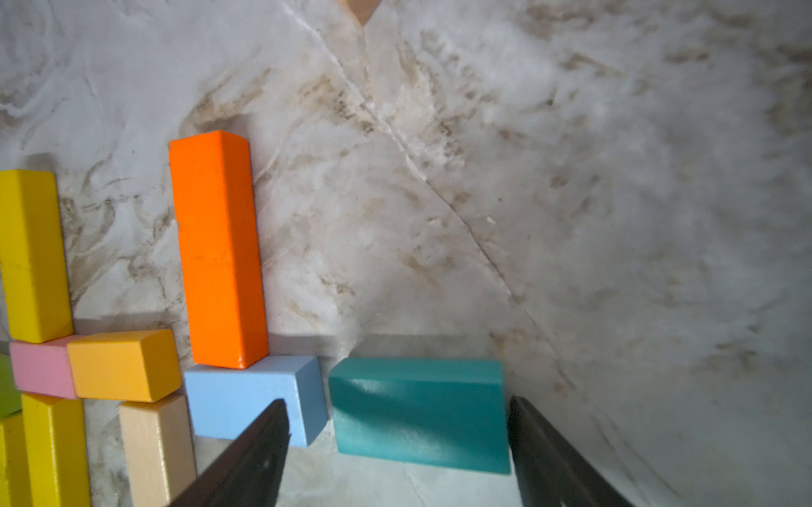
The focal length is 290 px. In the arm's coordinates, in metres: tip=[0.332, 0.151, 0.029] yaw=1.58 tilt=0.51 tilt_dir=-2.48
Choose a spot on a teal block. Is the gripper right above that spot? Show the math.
Teal block: pixel (418, 410)
Spot straight below the gripper: (402, 414)
Error right in the picture ~ 0.006 m
Error up in the picture ~ 0.003 m
Picture right, in the arm's axes = (cos(yaw), sin(yaw)) = (cos(1.58), sin(1.58)) = (-0.009, 1.000)
Picture up, in the arm's axes = (-sin(yaw), cos(yaw)) = (-1.000, -0.009)
Move = error right * picture right + error up * picture up = 0.006 * (-0.009, 1.000) + 0.003 * (-1.000, -0.009) = (-0.003, 0.006) m
New position = tip + move = (0.332, 0.151) + (-0.003, 0.006) = (0.329, 0.157) m
Distance to move = sqrt((-0.003)**2 + 0.006**2) = 0.007 m
Lined up (within 0.02 m)? 0.007 < 0.02, so yes
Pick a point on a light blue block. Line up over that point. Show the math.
Light blue block: pixel (229, 395)
Spot straight below the gripper: (402, 414)
Error right in the picture ~ -0.074 m
Error up in the picture ~ -0.006 m (as if seen from straight overhead; perspective puts the point's pixel above the landing spot)
Picture right, in the arm's axes = (cos(yaw), sin(yaw)) = (cos(1.58), sin(1.58)) = (-0.009, 1.000)
Picture up, in the arm's axes = (-sin(yaw), cos(yaw)) = (-1.000, -0.009)
Move = error right * picture right + error up * picture up = -0.074 * (-0.009, 1.000) + (-0.006) * (-1.000, -0.009) = (0.007, -0.074) m
New position = tip + move = (0.332, 0.151) + (0.007, -0.074) = (0.339, 0.077) m
Distance to move = sqrt(0.007**2 + (-0.074)**2) = 0.074 m
Already lined up (within 0.02 m)? 0.074 >= 0.02, so no
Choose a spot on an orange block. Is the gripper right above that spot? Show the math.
Orange block: pixel (209, 161)
Spot straight below the gripper: (402, 414)
Error right in the picture ~ -0.077 m
Error up in the picture ~ 0.082 m
Picture right, in the arm's axes = (cos(yaw), sin(yaw)) = (cos(1.58), sin(1.58)) = (-0.009, 1.000)
Picture up, in the arm's axes = (-sin(yaw), cos(yaw)) = (-1.000, -0.009)
Move = error right * picture right + error up * picture up = -0.077 * (-0.009, 1.000) + 0.082 * (-1.000, -0.009) = (-0.081, -0.078) m
New position = tip + move = (0.332, 0.151) + (-0.081, -0.078) = (0.251, 0.073) m
Distance to move = sqrt((-0.081)**2 + (-0.078)**2) = 0.112 m
Lined up (within 0.02 m)? 0.112 >= 0.02, so no
